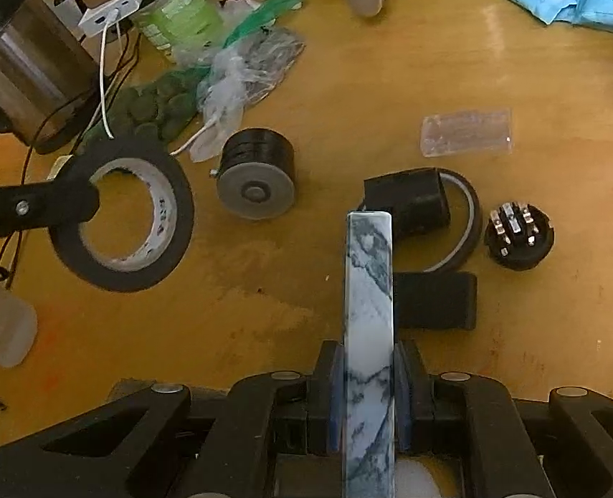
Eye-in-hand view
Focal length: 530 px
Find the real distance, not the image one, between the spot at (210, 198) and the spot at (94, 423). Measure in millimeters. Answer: 394
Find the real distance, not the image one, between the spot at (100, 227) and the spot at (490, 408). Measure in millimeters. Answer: 510
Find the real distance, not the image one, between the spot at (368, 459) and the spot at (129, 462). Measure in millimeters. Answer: 62
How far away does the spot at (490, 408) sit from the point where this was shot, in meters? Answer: 0.083
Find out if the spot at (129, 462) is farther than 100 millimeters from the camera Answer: No.
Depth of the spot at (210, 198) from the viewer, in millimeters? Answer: 463
